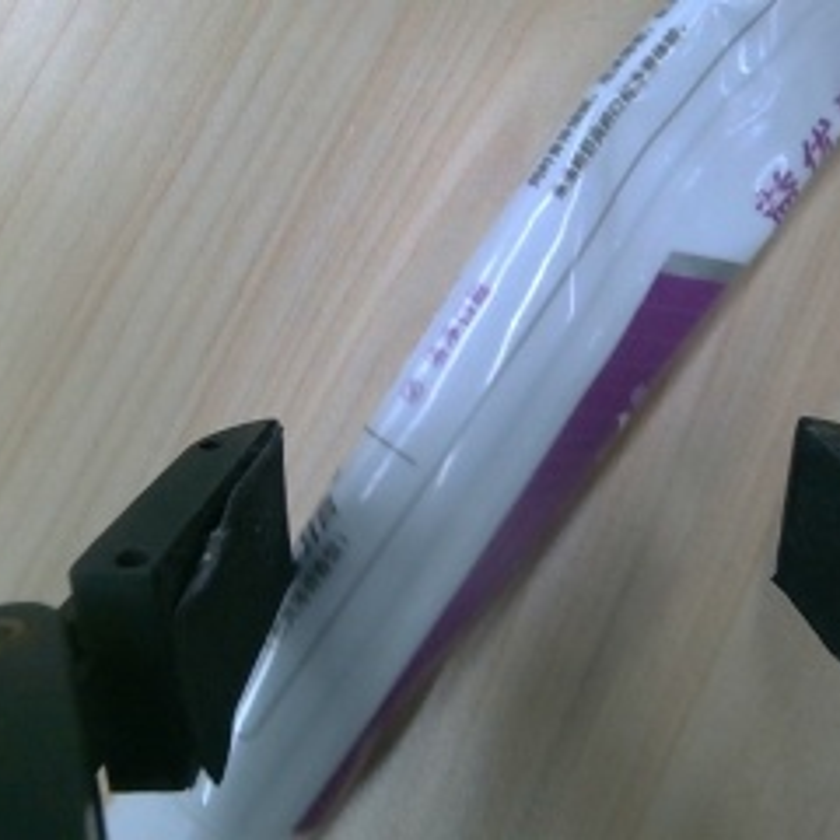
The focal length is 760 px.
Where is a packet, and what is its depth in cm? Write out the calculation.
Position in the image: (705, 127)
Edges: (419, 343), (589, 466)
Span in the image = √((589 - 419)² + (466 - 343)²) = 210 px
Actual span ≈ 3.6 cm
Distance = focal length · actual span / span in the image = 760 · 3.6 / 210 = 13.0 cm
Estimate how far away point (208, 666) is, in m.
0.075
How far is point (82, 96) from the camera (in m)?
0.156
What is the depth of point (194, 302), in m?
0.147
